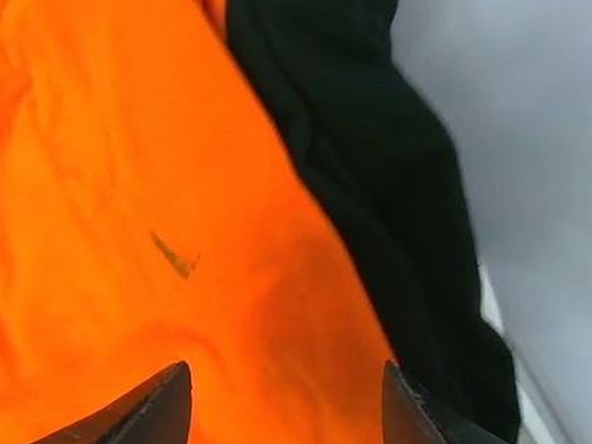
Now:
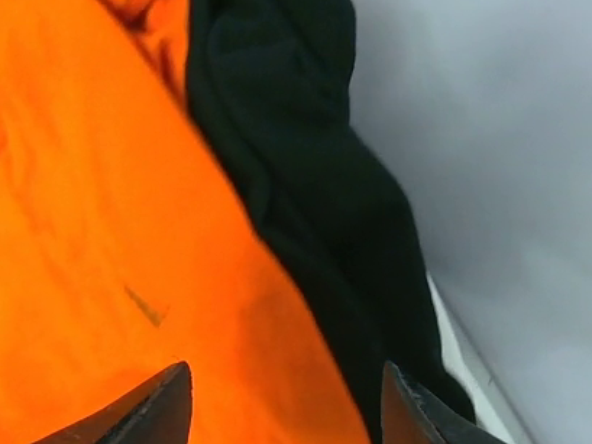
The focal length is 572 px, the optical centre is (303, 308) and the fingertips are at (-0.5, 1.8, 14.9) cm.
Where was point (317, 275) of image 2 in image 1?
[358, 221]
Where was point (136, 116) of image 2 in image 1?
[174, 50]
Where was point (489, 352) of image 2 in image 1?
[521, 318]
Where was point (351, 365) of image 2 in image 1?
[390, 315]
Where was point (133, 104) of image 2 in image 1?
[171, 37]
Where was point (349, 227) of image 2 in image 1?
[392, 171]
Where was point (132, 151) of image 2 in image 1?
[167, 88]
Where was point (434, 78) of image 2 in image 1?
[478, 25]
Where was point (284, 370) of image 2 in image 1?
[319, 321]
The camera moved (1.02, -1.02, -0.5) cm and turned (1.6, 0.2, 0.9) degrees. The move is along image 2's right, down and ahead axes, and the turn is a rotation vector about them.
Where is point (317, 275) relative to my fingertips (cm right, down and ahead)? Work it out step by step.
Same point in image 1: (358, 221)
Lens distortion: small
Corrected for the turn = (358, 221) rotated by (-1.6, -0.2, -0.9) degrees = (355, 236)
Shift in y = 236 - 275 = -39 px
Pixels from centre = 236 - 308 = -72 px
Depth = (focal length * move down - pixels from centre * move ahead) / shift = (572 * (-1.02) - (-72) * (-0.5)) / (-39) = (-583.44 - 36) / (-39) = -619.44 / (-39) = 15.9 cm
Right of the camera = (x - centre x) * depth / focal length = (317 - 303) * 15.9 / 572 = 0.4 cm
Down from the camera = (y - centre y) * depth / focal length = (275 - 308) * 15.9 / 572 = -0.9 cm
From the fingertips = (right, down, depth) - fingertips = (0.4, -0.9, 15.9) - (-0.5, 1.8, 14.9) = (0.9, -2.7, 1.0) cm
Between the fingers? no
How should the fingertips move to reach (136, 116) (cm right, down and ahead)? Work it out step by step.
Same point in image 1: (174, 50)
Lens distortion: small
Corrected for the turn = (174, 50) rotated by (-1.6, -0.2, -0.9) degrees = (170, 71)
Shift in y = 71 - 116 = -45 px
Pixels from centre = 71 - 308 = -237 px
Depth = (focal length * move down - pixels from centre * move ahead) / shift = (572 * (-1.02) - (-237) * (-0.5)) / (-45) = (-583.44 - 118.5) / (-45) = -701.94 / (-45) = 15.6 cm
Right of the camera = (x - centre x) * depth / focal length = (136 - 303) * 15.6 / 572 = -4.6 cm
Down from the camera = (y - centre y) * depth / focal length = (116 - 308) * 15.6 / 572 = -5.2 cm
From the fingertips = (right, down, depth) - fingertips = (-4.6, -5.2, 15.6) - (-0.5, 1.8, 14.9) = (-4.1, -7.0, 0.7) cm
Between the fingers? no
